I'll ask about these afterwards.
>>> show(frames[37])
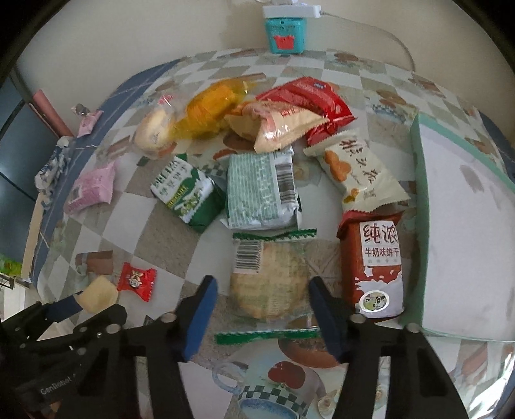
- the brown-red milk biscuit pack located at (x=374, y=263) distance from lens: 11.0 cm.
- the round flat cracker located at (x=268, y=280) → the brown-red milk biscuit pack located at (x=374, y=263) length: 6.9 cm.
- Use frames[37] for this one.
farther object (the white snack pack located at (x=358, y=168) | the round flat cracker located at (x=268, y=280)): The white snack pack.
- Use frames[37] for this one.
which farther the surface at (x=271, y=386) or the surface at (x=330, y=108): The surface at (x=330, y=108).
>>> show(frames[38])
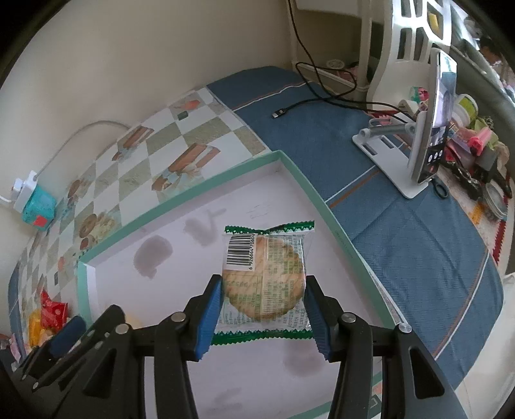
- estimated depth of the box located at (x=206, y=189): 19.6 cm.
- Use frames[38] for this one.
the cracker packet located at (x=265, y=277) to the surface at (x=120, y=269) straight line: 19.3 cm.
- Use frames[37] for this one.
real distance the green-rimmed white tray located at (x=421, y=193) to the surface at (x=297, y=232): 11.9 cm.
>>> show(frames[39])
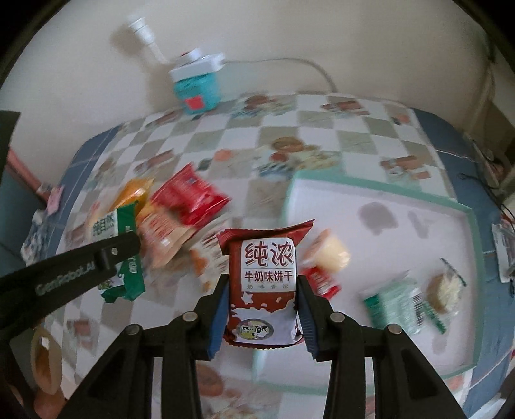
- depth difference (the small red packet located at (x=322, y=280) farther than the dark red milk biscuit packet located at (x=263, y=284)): 7.1 cm.
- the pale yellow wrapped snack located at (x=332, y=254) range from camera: 17.3 cm.
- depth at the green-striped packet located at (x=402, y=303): 14.3 cm.
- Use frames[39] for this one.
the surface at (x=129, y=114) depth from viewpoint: 43.1 cm.
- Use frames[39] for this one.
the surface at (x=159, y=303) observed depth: 20.4 cm.
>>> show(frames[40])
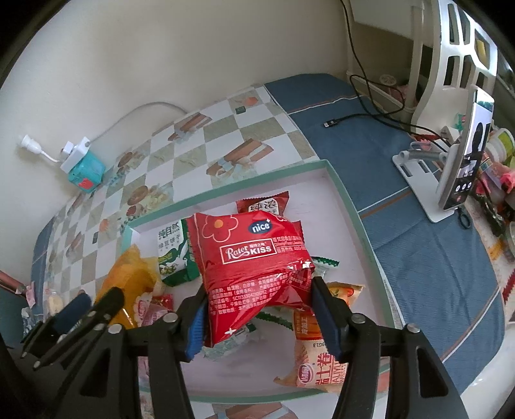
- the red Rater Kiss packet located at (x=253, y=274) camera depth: 9.4 cm.
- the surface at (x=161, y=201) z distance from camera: 28.4 cm.
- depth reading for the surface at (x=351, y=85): 30.9 cm.
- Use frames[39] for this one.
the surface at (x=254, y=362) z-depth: 14.1 cm.
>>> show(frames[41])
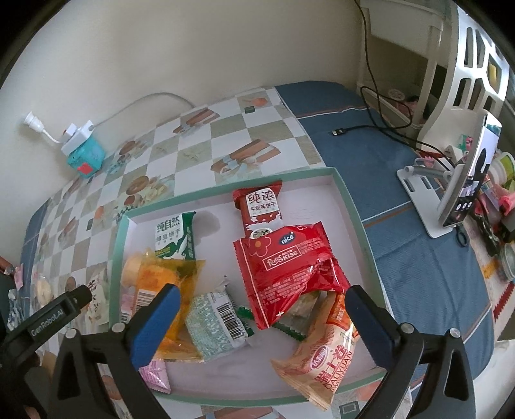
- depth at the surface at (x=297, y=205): 23.0 cm.
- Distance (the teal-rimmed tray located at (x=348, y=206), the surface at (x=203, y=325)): 18.7 cm.
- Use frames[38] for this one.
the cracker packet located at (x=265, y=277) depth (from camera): 10.7 cm.
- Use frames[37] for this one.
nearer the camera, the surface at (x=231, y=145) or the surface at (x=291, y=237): The surface at (x=291, y=237).
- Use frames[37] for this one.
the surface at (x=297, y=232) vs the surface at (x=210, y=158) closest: The surface at (x=297, y=232).
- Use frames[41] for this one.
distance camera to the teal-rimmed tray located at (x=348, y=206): 19.7 cm.
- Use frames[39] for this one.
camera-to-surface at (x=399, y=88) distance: 30.4 cm.
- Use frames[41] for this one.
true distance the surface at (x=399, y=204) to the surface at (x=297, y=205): 14.0 cm.
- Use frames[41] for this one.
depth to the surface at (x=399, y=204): 21.4 cm.
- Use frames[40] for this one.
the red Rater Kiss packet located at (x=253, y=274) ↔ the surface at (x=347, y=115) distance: 32.5 cm.
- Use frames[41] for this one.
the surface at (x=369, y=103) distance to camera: 32.4 cm.
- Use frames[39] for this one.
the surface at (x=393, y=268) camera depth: 18.5 cm.
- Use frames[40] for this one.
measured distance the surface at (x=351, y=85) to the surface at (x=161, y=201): 43.9 cm.
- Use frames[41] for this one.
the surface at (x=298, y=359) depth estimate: 12.3 cm.
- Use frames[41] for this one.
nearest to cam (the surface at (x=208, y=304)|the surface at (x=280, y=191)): The surface at (x=208, y=304).
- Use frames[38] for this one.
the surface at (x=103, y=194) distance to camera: 25.5 cm.
